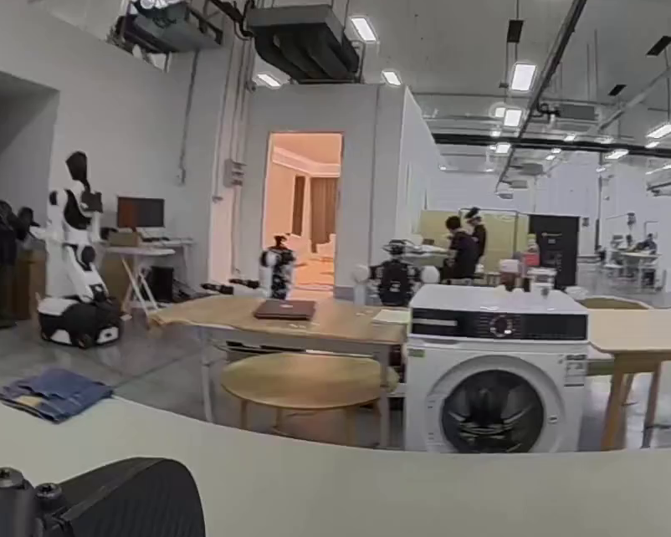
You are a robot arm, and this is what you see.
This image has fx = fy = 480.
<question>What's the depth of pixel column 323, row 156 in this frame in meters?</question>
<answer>6.86 metres.</answer>
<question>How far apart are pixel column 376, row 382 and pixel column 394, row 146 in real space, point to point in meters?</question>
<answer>4.94 metres.</answer>
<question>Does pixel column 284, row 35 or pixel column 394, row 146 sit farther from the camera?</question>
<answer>Pixel column 394, row 146.</answer>
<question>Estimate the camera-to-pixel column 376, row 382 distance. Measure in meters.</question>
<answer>2.00 metres.</answer>
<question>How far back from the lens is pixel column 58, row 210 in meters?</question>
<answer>3.55 metres.</answer>
